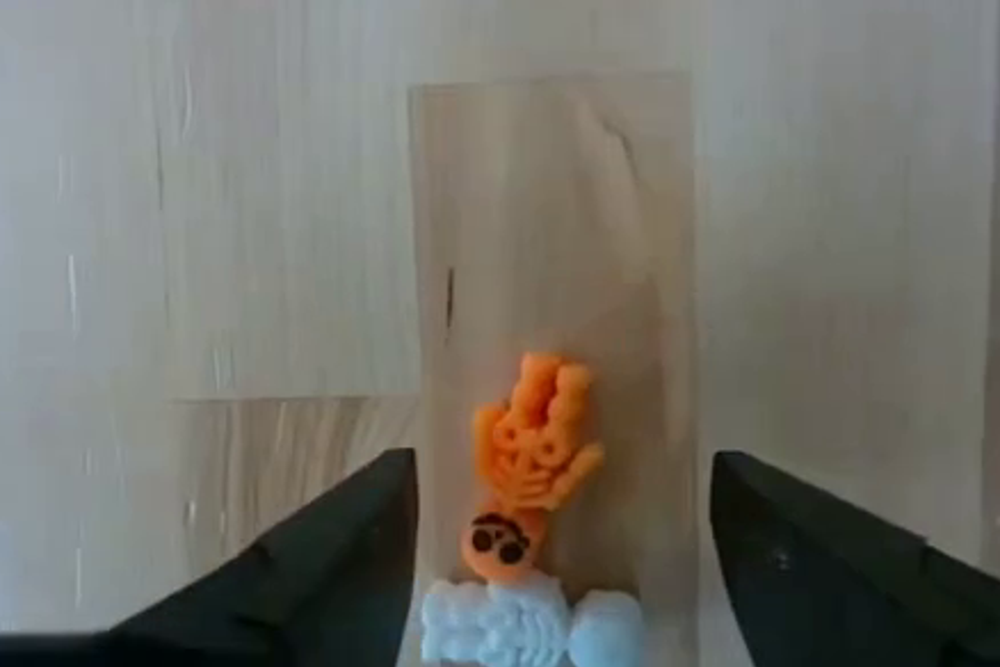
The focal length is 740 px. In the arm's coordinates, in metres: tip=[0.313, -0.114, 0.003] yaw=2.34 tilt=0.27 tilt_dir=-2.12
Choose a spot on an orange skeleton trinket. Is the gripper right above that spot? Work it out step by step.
Orange skeleton trinket: pixel (528, 460)
Where the gripper would land: (568, 482)
Offset right in the image ~ -0.006 m
Offset up in the image ~ 0.003 m
Image right, in the arm's axes = (cos(yaw), sin(yaw)) = (cos(2.34), sin(2.34)) = (-0.696, 0.718)
Image up, in the arm's axes = (-sin(yaw), cos(yaw)) = (-0.718, -0.696)
Move = offset right * image right + offset up * image up = -0.006 * (-0.696, 0.718) + 0.003 * (-0.718, -0.696) = (0.002, -0.006) m
Target = tip + move = (0.313, -0.114) + (0.002, -0.006) = (0.315, -0.120) m
Distance to move = sqrt(0.002**2 + (-0.006)**2) = 0.006 m
Lined up (within 0.02 m)? 0.006 < 0.02, so yes
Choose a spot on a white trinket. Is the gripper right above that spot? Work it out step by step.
White trinket: pixel (528, 627)
Where the gripper would land: (568, 482)
Offset right in the image ~ -0.006 m
Offset up in the image ~ -0.023 m
Image right, in the arm's axes = (cos(yaw), sin(yaw)) = (cos(2.34), sin(2.34)) = (-0.696, 0.718)
Image up, in the arm's axes = (-sin(yaw), cos(yaw)) = (-0.718, -0.696)
Move = offset right * image right + offset up * image up = -0.006 * (-0.696, 0.718) + (-0.023) * (-0.718, -0.696) = (0.021, 0.012) m
Target = tip + move = (0.313, -0.114) + (0.021, 0.012) = (0.334, -0.102) m
Distance to move = sqrt(0.021**2 + 0.012**2) = 0.024 m
Lined up (within 0.02 m)? 0.024 >= 0.02, so no
